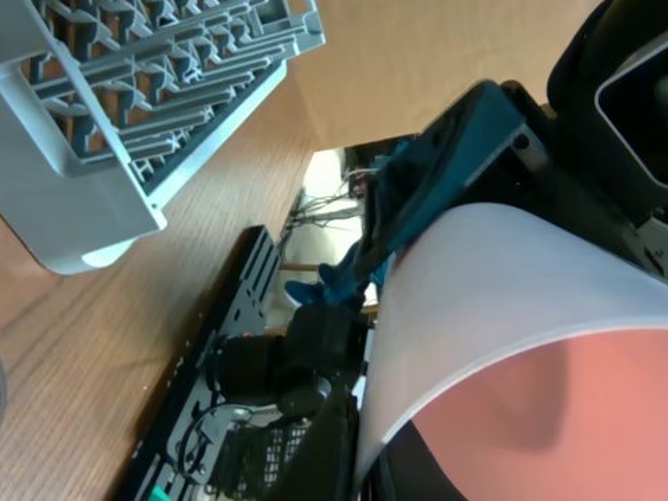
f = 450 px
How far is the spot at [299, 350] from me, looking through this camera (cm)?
38.3
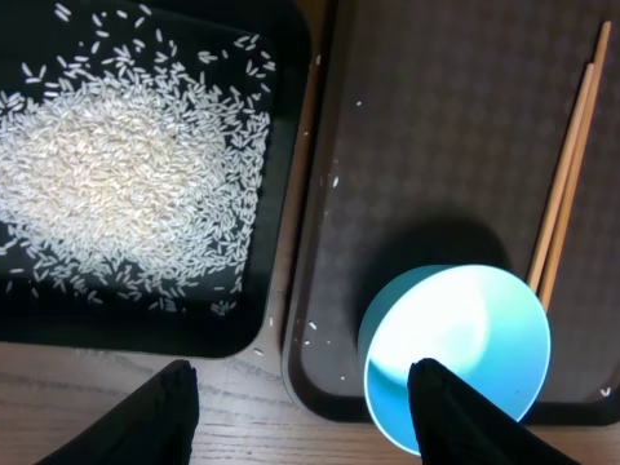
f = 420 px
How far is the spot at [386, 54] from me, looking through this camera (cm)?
25.1
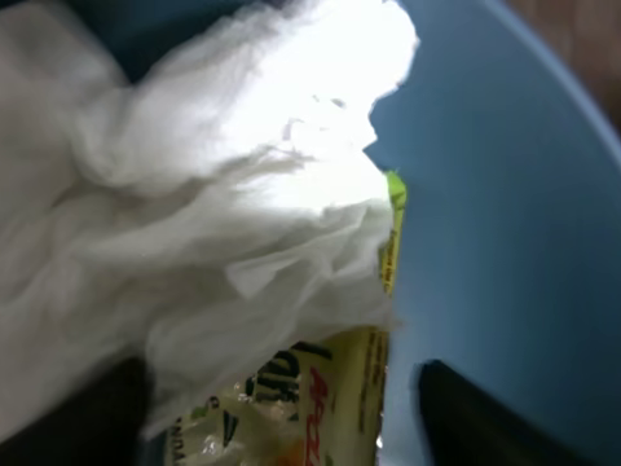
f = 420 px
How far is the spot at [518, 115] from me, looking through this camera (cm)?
7.3
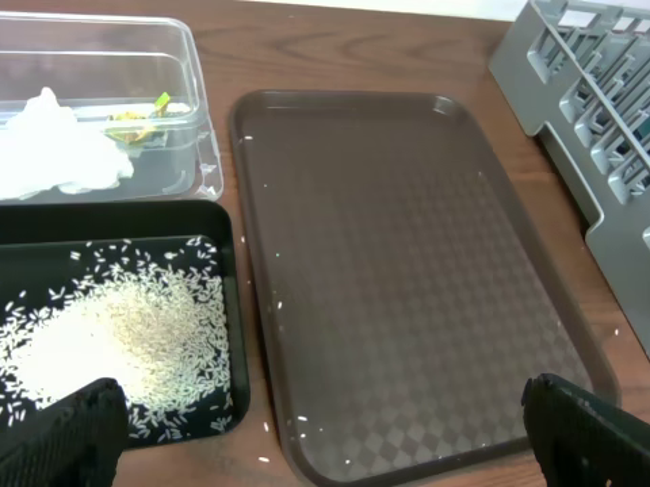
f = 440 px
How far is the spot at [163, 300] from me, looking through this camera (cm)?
34.8
